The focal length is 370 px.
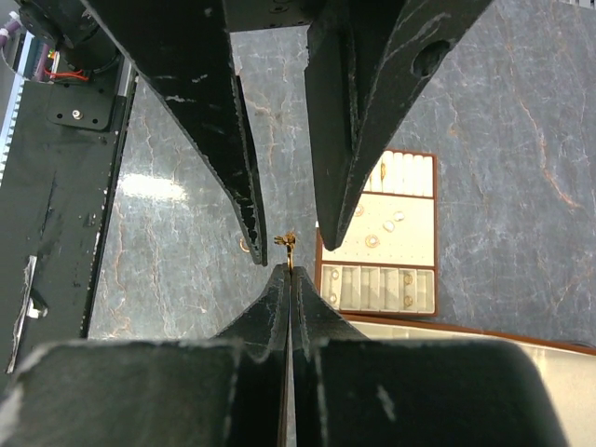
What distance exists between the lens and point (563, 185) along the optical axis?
539mm

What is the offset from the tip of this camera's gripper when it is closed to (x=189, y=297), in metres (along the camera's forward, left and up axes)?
(0.285, 0.126, -0.067)

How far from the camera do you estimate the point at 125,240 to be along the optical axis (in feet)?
1.42

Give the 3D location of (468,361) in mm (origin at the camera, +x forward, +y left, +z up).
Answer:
(33, -16, -12)

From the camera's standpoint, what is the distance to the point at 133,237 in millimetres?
434

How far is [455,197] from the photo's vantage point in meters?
0.51

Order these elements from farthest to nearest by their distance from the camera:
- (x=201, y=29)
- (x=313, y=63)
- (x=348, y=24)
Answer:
(x=313, y=63) → (x=348, y=24) → (x=201, y=29)

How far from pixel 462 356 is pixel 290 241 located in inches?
4.36

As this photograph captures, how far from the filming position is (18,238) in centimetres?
41.0

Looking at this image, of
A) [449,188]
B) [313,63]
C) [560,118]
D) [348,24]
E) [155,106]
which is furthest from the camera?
[560,118]

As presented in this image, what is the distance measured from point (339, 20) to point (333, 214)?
5.9 cm

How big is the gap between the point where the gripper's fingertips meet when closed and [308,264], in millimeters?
315

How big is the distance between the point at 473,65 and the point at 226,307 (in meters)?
0.50

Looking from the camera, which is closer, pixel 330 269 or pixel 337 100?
pixel 337 100

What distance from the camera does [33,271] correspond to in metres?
0.41

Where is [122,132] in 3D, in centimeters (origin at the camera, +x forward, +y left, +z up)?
(45.1, 21.7, 11.4)

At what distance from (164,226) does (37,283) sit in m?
0.15

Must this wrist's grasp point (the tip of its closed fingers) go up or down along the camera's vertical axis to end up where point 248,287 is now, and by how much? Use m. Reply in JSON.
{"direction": "down", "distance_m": 0.056}

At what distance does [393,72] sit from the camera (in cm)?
7.8

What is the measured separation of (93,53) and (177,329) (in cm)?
33.4

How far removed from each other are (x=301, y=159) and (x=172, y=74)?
1.376 ft

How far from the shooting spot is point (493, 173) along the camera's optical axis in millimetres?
524

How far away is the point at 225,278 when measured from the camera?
0.44 metres

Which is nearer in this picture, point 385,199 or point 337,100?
point 337,100

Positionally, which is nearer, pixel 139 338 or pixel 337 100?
pixel 337 100

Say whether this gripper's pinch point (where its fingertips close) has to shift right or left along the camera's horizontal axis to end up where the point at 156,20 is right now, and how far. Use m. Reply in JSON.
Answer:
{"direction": "left", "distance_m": 0.020}

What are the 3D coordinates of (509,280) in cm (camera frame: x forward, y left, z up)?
(50.2, -29.7, -7.9)
